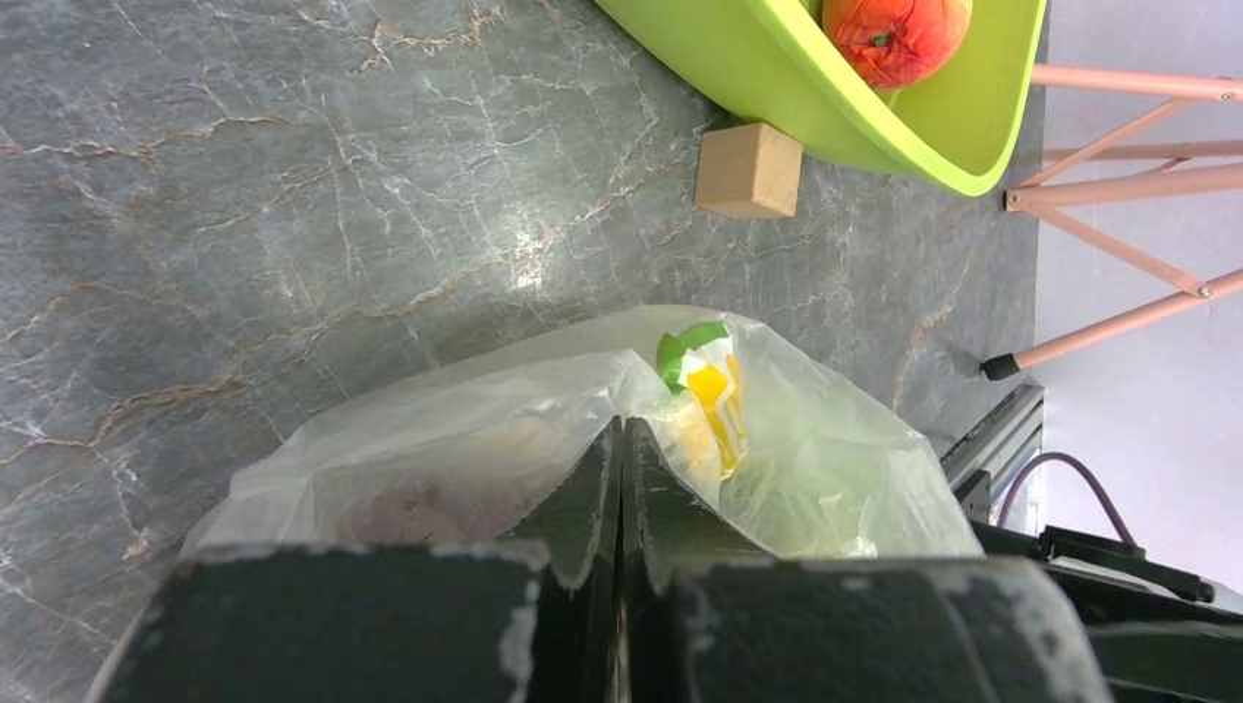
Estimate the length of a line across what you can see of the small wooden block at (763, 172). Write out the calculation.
Actual size ≈ 4.1 cm
Endpoints: (699, 165), (799, 176)
Size in the image = √((799 − 699)² + (176 − 165)²) = 101 px
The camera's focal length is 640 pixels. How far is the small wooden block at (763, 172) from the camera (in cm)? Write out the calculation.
Depth = focal length × actual size ÷ size in the image = 640 × 4.1 ÷ 101 = 26.0 cm
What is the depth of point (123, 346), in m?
0.136
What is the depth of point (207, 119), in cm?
14.2
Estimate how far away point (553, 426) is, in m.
0.159
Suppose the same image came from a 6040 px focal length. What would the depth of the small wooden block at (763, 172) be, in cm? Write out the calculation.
Depth = focal length × actual size ÷ size in the image = 6040 × 4.1 ÷ 101 = 245.2 cm
